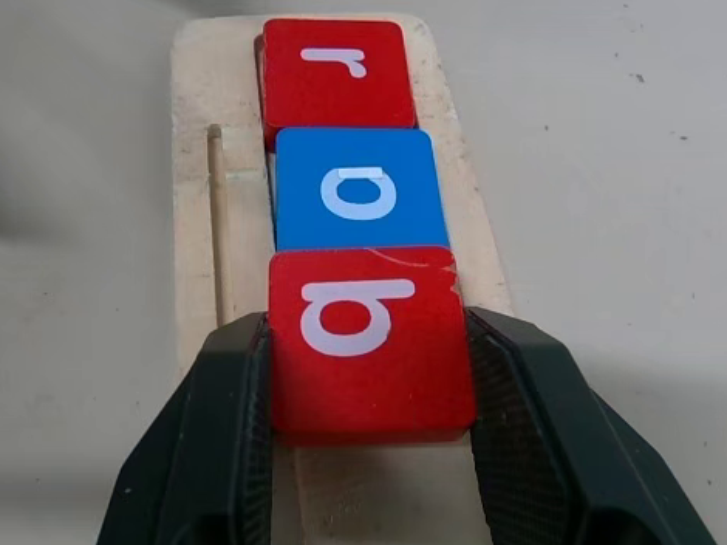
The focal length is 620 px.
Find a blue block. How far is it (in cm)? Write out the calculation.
Pixel: (353, 186)
Edge pixels: (277, 189), (438, 186)
Span in the image = √((438 − 277)² + (189 − 186)²) = 161 px
True span ≈ 2.8 cm
Depth = focal length × true span / span in the image = 620 × 2.8 / 161 = 10.8 cm
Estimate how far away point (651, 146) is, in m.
0.14
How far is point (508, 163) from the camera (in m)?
0.13
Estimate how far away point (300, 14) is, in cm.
15.0
